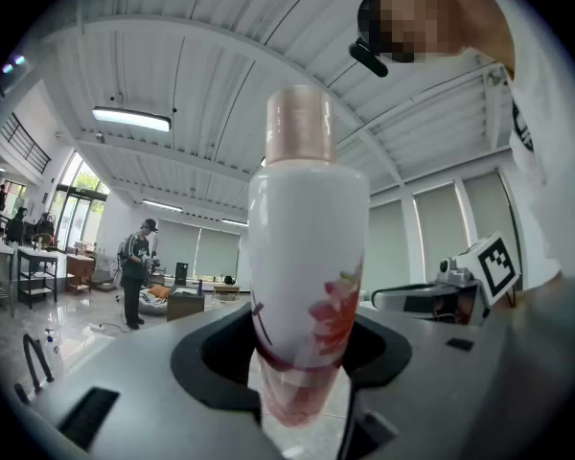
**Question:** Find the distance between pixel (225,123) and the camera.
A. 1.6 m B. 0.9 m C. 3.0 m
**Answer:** A.

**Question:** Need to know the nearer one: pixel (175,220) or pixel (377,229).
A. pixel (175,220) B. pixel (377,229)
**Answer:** B.

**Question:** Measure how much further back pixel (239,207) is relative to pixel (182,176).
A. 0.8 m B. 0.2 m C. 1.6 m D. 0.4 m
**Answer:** C.

